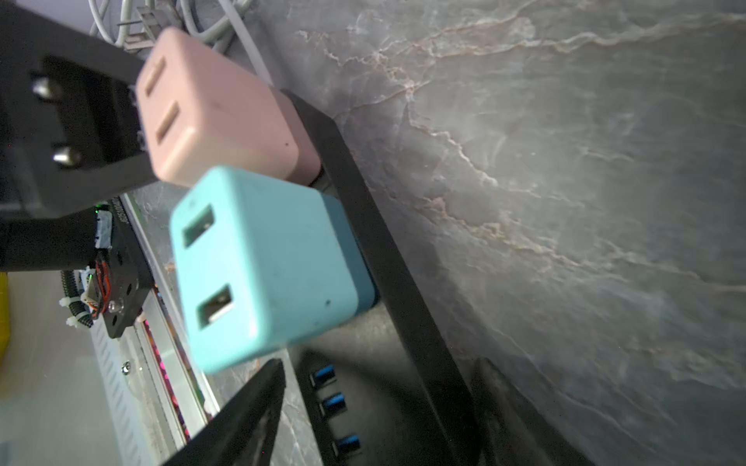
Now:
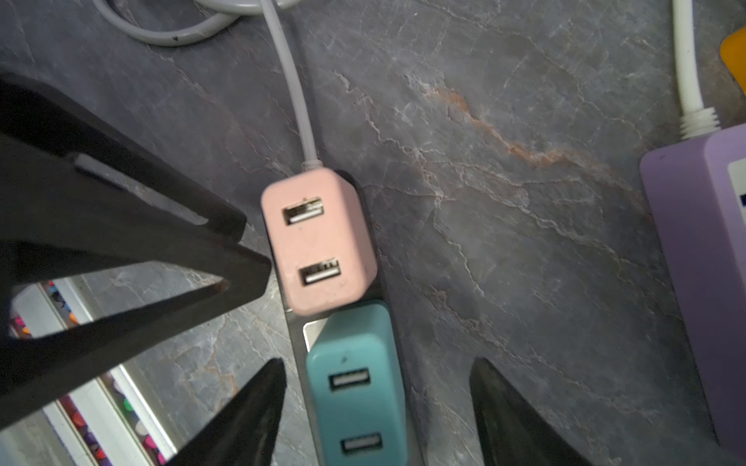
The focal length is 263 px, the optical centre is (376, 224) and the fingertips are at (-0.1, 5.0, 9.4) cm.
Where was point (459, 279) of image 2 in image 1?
[456, 175]
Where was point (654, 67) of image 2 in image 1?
out of view
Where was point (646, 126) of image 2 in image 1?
out of view
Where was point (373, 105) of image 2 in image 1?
[329, 37]
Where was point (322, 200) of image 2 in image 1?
[165, 58]
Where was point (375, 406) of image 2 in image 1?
[219, 255]
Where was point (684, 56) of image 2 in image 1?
out of view
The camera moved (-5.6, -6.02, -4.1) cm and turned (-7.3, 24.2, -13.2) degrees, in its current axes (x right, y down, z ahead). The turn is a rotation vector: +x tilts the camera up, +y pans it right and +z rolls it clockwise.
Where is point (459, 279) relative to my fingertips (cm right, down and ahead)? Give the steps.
In image 1: (456, 175)
Lens distortion: small
With the camera's turn undone = (456, 175) rotated by (7.3, -24.2, 13.2) degrees = (357, 149)
Disparity in y = 149 − 279 = -130 px
Pixels from centre = 149 − 224 = -75 px
Depth = (focal length × move down − pixels from centre × move ahead) / disparity = (263 × (-6.02) − (-75) × (-4.1)) / (-130) = (-1583.26 − 307.5) / (-130) = -1890.76 / (-130) = 14.5 cm
Right of the camera ≈ 4.6 cm
Down from the camera ≈ 2.8 cm
Offset = (right, down, depth) − fingertips = (4.6, 2.8, 14.5) − (-0.1, 5.0, 9.4) = (4.7, -2.2, 5.1) cm
If I closed now, would that point be between the fingertips? no
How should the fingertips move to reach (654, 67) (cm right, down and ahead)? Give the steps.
In image 1: out of view, so can't triangulate
Depth ≈ 15.0 cm
Right of the camera ≈ 15.9 cm
Down from the camera ≈ -8.4 cm
Offset = (right, down, depth) − fingertips = (15.9, -8.4, 15.0) − (-0.1, 5.0, 9.4) = (16.0, -13.4, 5.6) cm
If I closed now, would that point be between the fingertips? no
